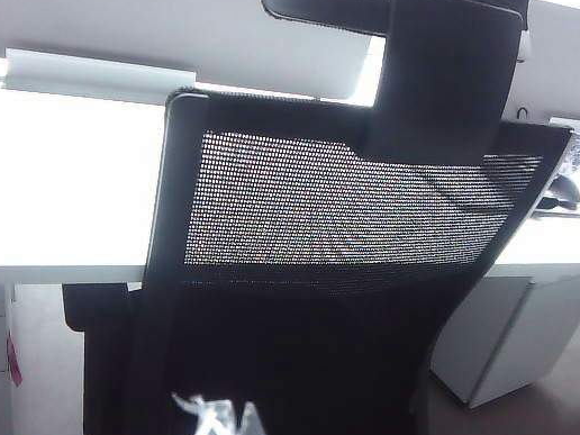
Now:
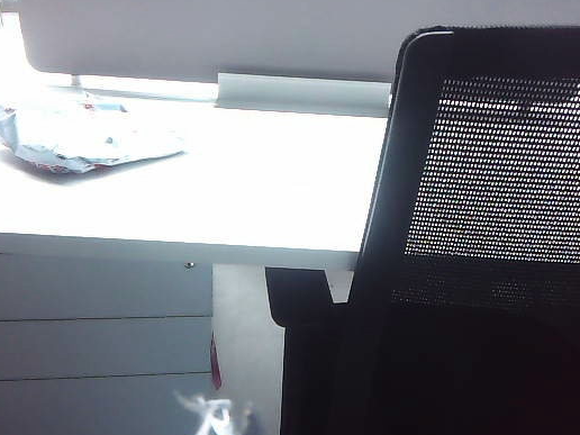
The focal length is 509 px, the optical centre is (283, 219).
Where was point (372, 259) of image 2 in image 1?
[157, 269]
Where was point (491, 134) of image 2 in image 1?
[249, 171]
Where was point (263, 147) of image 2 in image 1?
[56, 143]
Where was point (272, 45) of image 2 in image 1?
[67, 22]
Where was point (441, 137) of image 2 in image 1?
[206, 173]
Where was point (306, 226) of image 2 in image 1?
[97, 237]
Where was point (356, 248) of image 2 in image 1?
[142, 263]
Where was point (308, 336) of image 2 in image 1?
[107, 334]
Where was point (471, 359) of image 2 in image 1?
[249, 342]
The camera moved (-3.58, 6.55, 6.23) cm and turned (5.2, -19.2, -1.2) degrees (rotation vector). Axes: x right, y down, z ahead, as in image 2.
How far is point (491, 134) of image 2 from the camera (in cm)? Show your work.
Same point in image 1: (249, 171)
Lens distortion: small
With the camera's turn undone = (249, 171) rotated by (-5.2, 19.2, 1.2) degrees = (423, 218)
Parallax in y = 218 - 134 = 84 px
Pixels from centre = 218 - 219 = -1 px
Depth = (focal length * move down - pixels from centre * move ahead) / parallax = (509 * 6.55 - (-1) * 6.23) / 84 = (3333.95 - (-6.23)) / 84 = 3340.18 / 84 = 39.8 cm
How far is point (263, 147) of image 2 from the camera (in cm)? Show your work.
Same point in image 1: (56, 143)
Lens distortion: small
With the camera's turn undone = (56, 143) rotated by (-5.2, 19.2, 1.2) degrees = (242, 192)
Parallax in y = 192 - 147 = 45 px
Pixels from centre = 192 - 219 = -27 px
Depth = (focal length * move down - pixels from centre * move ahead) / parallax = (509 * 6.55 - (-27) * 6.23) / 45 = (3333.95 - (-168.21)) / 45 = 3502.16 / 45 = 77.8 cm
